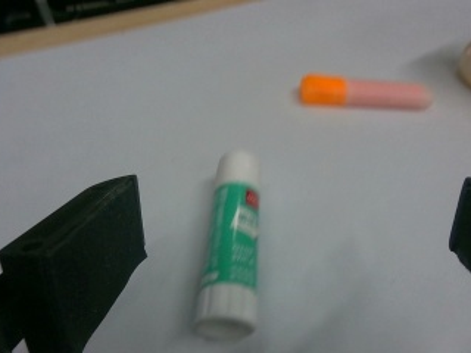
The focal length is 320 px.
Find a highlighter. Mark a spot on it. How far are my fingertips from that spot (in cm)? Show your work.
Where the fingertips would meet: pixel (293, 198), depth ≈ 11.4 cm
Highlighter: pixel (326, 90), depth ≈ 26.5 cm
Forward = object depth - fingertip depth = 26.5 - 11.4 = 15.1 cm
Right of the fingertips ≈ 4.0 cm
Down from the fingertips ≈ -7.9 cm
Distance = sqrt(forward^2 + right^2 + down^2) = sqrt(15.1^2 + 4.0^2 + (-7.9)^2) = 17.5 cm
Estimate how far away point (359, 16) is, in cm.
42.9
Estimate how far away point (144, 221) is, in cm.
17.8
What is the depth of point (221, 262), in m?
0.14
